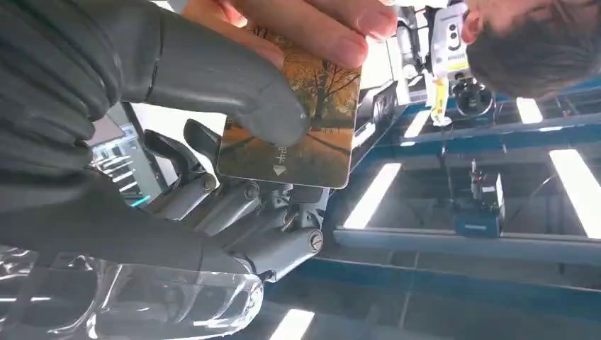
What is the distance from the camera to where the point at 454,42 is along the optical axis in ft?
5.403

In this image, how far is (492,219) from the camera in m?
1.819

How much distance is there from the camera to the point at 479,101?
1.776 metres

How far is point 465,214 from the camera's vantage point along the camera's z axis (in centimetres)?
190.3

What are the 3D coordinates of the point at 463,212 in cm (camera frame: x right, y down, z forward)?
(101.9, 25.0, 190.9)

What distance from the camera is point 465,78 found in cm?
173.9

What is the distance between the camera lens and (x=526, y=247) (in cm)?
183.6

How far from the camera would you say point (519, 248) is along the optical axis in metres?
1.860

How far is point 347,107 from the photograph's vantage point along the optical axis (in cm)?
12.0

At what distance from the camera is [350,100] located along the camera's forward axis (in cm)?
12.0
